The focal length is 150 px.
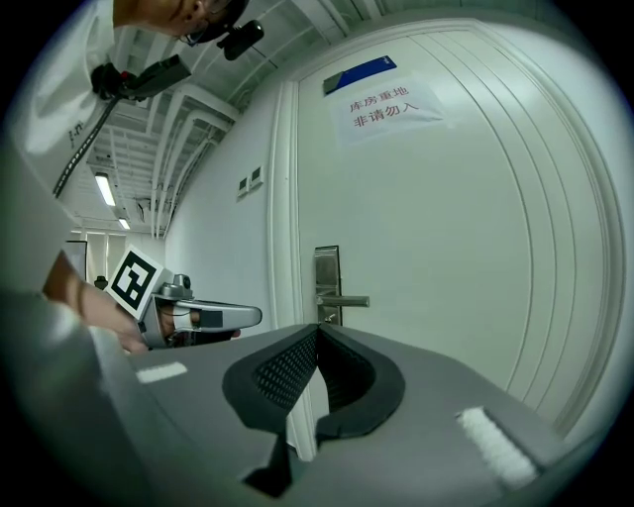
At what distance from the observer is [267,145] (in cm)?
56.1

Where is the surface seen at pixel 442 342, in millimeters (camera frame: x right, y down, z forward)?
(255, 187, 225)

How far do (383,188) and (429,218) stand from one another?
121mm

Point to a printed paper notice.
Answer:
[393, 104]

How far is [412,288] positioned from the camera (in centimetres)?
27.4

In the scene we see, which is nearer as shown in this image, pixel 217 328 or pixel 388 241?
pixel 217 328

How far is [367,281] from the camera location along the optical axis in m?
0.330

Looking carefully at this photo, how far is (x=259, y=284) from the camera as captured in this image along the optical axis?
539 mm

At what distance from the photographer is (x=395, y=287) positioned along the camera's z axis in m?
0.294

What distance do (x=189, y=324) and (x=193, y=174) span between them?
2.135 m

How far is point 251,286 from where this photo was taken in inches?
22.39

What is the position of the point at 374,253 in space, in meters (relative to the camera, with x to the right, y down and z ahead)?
(0.128, 0.006, 0.323)

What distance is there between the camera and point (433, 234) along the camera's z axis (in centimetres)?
25.4

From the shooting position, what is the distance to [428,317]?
0.817 ft

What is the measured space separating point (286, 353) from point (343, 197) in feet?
1.204

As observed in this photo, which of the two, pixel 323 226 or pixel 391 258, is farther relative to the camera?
pixel 323 226

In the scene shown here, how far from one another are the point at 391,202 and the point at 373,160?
0.120 metres

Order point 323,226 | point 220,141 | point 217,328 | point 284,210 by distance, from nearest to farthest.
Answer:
point 217,328, point 323,226, point 284,210, point 220,141
